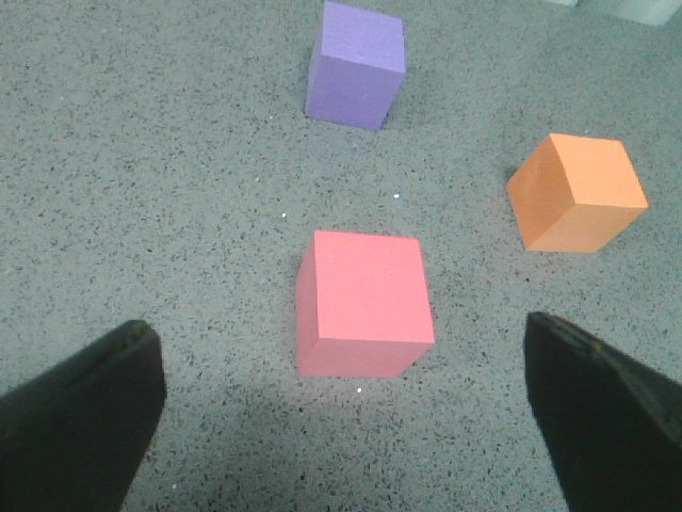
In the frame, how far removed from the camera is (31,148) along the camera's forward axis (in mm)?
332

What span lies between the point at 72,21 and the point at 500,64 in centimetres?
37.1

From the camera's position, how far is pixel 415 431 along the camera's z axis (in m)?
0.297

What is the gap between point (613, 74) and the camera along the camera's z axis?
54.6 centimetres

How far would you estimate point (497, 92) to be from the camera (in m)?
0.482

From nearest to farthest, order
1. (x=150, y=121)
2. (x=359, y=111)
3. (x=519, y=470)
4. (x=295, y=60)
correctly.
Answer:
(x=519, y=470) → (x=150, y=121) → (x=359, y=111) → (x=295, y=60)

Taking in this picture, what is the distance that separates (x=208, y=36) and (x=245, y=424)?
0.305 metres

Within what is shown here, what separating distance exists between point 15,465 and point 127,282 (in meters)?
0.254

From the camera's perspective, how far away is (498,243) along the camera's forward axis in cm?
38.6

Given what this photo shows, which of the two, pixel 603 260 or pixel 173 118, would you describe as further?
pixel 603 260

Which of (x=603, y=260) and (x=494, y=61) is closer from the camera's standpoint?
(x=603, y=260)

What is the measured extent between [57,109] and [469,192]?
299mm

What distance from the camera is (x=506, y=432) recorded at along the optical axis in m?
0.310

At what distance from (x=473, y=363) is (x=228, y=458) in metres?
0.157

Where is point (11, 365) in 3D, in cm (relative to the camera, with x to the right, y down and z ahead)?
(-16.6, 6.7, 26.4)

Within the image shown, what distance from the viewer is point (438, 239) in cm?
37.4

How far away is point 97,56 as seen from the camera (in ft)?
1.267

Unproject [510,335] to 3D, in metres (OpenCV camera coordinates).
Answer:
(0.112, 0.068, 0.347)

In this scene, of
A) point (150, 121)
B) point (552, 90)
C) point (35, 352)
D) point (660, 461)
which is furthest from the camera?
point (552, 90)

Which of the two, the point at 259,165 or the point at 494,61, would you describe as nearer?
the point at 259,165

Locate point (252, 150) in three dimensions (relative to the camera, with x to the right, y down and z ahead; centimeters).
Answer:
(-6.4, -5.8, 37.5)

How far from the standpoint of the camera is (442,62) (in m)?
0.485

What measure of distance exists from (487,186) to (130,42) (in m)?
0.297
